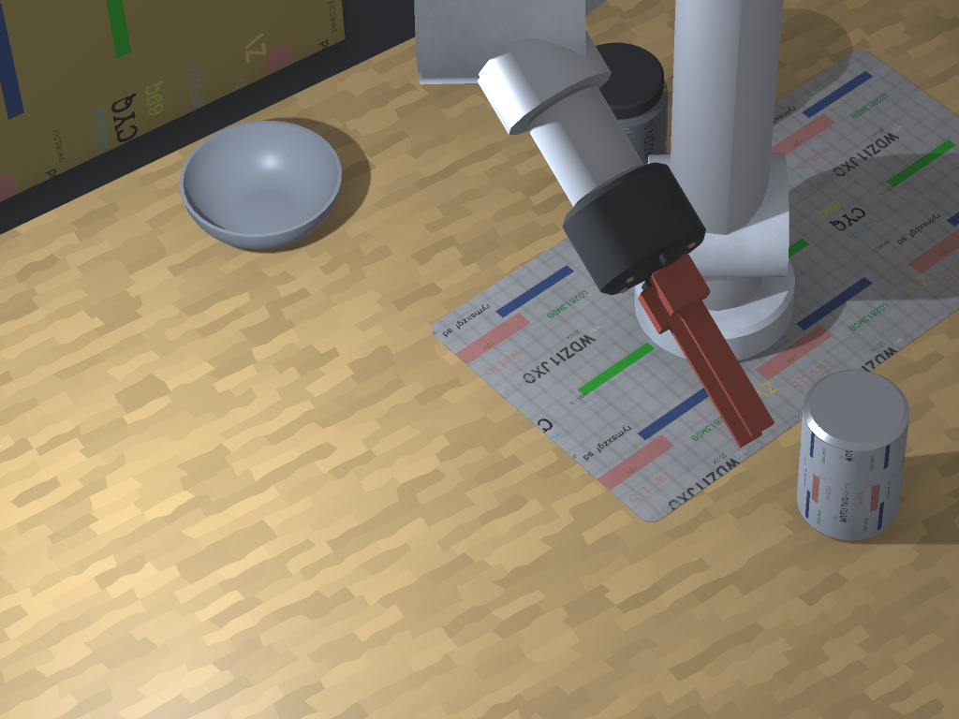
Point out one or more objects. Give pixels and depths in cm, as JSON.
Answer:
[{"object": "can", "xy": [852, 454], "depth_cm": 207.2}]

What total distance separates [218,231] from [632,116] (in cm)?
33.2

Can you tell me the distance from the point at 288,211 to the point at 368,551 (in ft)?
1.14

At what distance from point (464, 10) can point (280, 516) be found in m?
0.55

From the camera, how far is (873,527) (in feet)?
7.02

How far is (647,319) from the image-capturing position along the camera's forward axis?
226.6cm

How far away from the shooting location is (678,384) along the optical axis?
7.389 ft

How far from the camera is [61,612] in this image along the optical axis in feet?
7.00

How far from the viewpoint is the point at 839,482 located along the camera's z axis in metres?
2.10

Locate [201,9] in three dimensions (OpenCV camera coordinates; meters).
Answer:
(-0.341, -0.429, 3.667)

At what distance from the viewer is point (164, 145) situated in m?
3.74

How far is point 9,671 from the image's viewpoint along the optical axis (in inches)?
82.73

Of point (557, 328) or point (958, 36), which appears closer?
point (557, 328)

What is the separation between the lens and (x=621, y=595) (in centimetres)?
212.5

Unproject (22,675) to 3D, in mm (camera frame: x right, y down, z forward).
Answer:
(-321, 222, 2099)

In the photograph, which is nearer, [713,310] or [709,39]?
[709,39]

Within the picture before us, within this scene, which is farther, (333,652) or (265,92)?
(265,92)

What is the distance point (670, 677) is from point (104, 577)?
41.5 cm
